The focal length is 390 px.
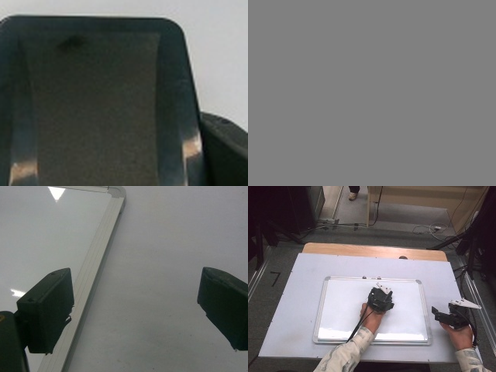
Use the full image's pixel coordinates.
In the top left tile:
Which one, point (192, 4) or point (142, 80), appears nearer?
point (142, 80)

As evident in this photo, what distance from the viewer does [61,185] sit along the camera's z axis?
0.08 meters

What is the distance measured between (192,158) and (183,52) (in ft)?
0.10

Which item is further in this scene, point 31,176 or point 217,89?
point 217,89

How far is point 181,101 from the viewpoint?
0.10m

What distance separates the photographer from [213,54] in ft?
0.51

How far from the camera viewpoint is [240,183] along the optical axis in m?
0.08

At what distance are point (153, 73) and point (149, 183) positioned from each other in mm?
30

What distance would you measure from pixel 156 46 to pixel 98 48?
1.5 cm

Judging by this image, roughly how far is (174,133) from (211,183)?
0.044ft

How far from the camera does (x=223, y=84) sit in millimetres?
149

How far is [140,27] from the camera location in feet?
0.35

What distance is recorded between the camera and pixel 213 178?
0.09m

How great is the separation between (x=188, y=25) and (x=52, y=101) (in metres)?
0.09

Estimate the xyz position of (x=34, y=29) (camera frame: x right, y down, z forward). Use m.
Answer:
(-0.024, -0.017, 0.101)

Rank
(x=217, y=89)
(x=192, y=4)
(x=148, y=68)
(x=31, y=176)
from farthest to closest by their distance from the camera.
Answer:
(x=192, y=4) > (x=217, y=89) > (x=148, y=68) > (x=31, y=176)

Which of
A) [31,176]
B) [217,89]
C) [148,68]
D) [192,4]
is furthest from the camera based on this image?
[192,4]

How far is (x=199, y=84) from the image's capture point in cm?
14.7

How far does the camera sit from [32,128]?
0.09m

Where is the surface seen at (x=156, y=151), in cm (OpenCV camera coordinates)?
(0.7, 1.3, 8.8)

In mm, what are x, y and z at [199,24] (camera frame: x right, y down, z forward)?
(28, -27, 164)
